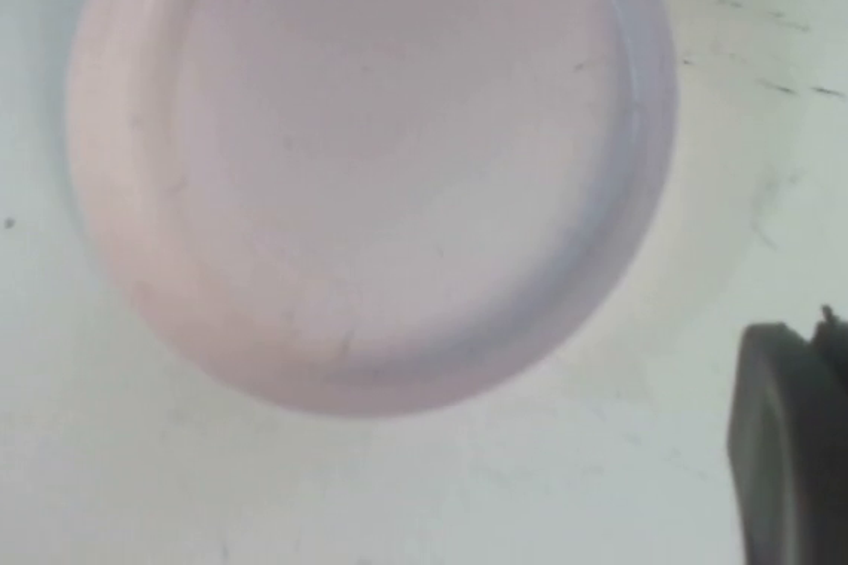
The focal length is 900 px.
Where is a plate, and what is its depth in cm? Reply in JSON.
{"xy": [371, 127], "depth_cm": 29.4}
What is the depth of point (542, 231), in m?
0.279
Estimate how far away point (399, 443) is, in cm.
28.9
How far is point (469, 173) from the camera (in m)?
0.286
